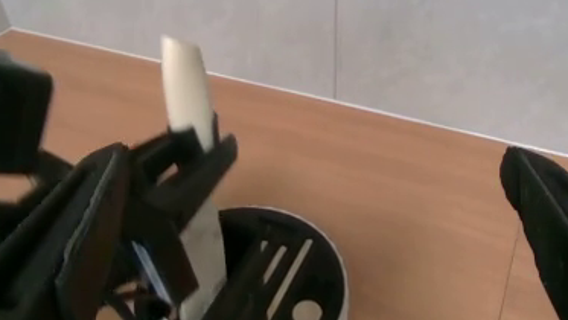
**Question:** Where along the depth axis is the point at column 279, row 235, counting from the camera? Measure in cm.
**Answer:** About 37.5 centimetres from the camera.

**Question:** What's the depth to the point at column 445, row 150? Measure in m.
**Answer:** That's 0.746 metres.

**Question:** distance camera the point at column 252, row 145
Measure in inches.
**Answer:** Close to 31.8 inches.

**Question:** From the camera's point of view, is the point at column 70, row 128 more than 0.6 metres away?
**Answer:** Yes.

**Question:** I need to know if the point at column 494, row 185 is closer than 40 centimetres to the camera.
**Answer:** No.

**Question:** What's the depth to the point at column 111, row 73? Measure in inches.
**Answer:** I'd estimate 38.8 inches.

